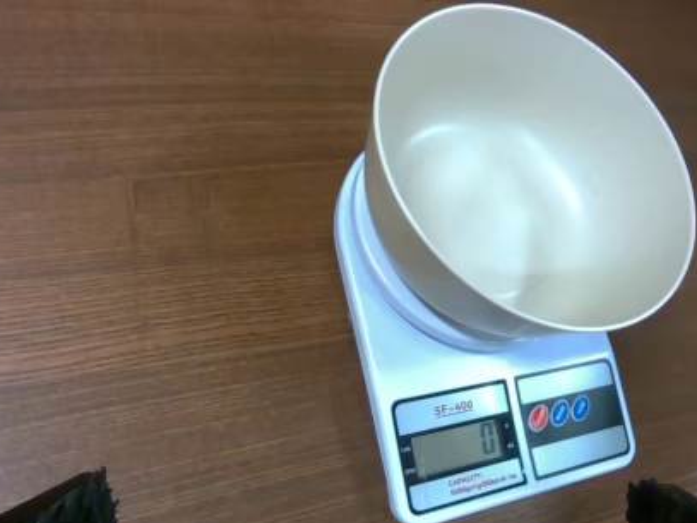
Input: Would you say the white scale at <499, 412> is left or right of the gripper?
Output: I'd say right.
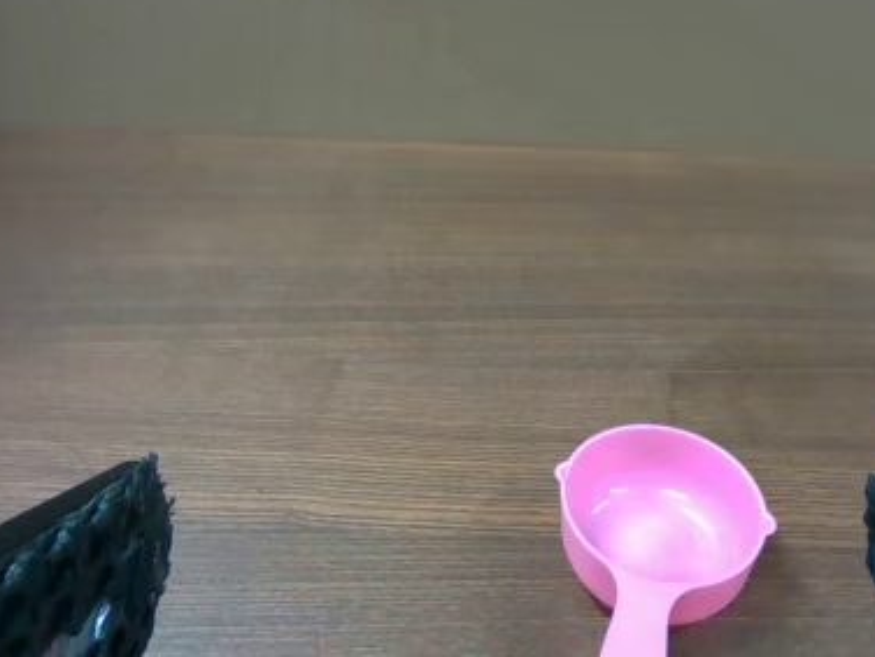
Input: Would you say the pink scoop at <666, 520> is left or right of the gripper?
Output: I'd say right.
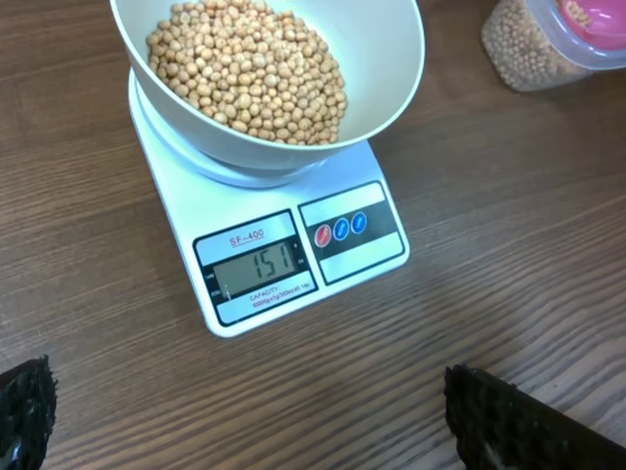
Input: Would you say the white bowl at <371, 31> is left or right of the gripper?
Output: I'd say right.
